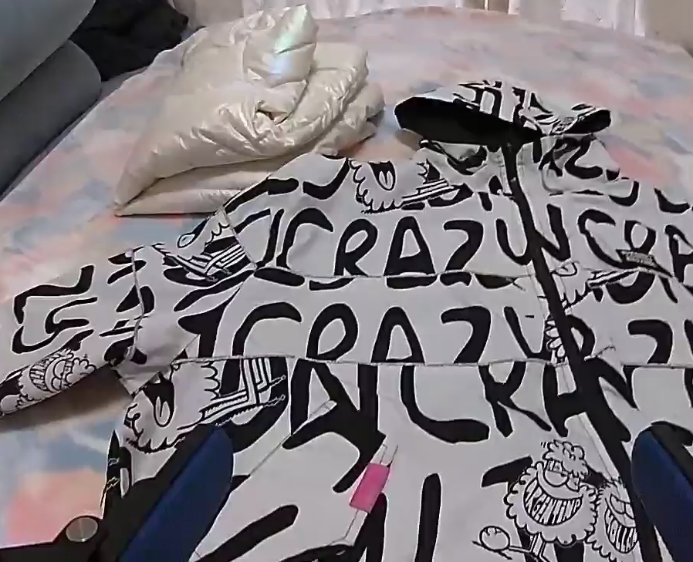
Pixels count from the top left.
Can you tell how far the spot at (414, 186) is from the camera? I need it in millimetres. 538mm
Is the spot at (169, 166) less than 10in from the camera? no
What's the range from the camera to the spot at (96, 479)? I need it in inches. 12.0in
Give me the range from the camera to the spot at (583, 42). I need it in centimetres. 96.9cm
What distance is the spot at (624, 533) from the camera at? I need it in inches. 8.6in
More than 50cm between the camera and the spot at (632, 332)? no
